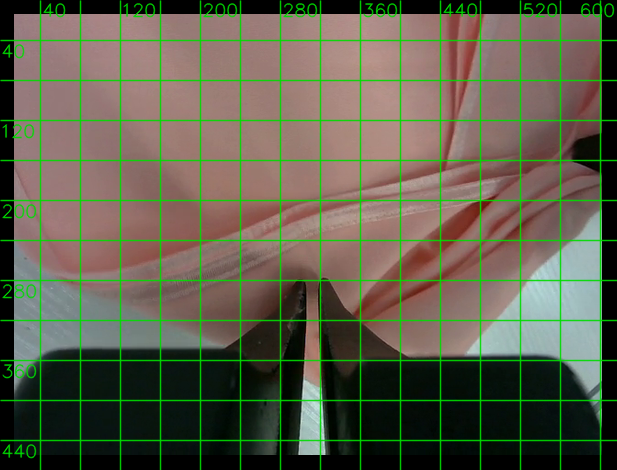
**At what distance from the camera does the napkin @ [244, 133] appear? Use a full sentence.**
The distance between the lens and the napkin @ [244, 133] is 5.0 inches.

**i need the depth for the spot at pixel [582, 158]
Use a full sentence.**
Looking through the camera, the spot at pixel [582, 158] is about 6.6 inches away.

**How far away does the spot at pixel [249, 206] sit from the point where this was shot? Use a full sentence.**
The spot at pixel [249, 206] lies at roughly 5.3 inches from the camera.

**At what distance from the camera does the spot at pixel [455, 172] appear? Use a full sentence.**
Relative to the camera, the spot at pixel [455, 172] sits at a depth of 6.2 inches.

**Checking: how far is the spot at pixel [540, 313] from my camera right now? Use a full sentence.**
The spot at pixel [540, 313] lies at roughly 8.5 inches from the camera.

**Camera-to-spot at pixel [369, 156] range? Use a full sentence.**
Looking through the camera, the spot at pixel [369, 156] is about 5.7 inches away.

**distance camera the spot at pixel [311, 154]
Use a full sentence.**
In camera coordinates, the spot at pixel [311, 154] has a depth of 5.4 inches.

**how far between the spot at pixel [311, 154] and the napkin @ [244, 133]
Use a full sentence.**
The distance from the spot at pixel [311, 154] to the napkin @ [244, 133] is 1.0 inches.

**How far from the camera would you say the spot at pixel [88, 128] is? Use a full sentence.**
The distance between the camera and the spot at pixel [88, 128] comes out to 4.4 inches.

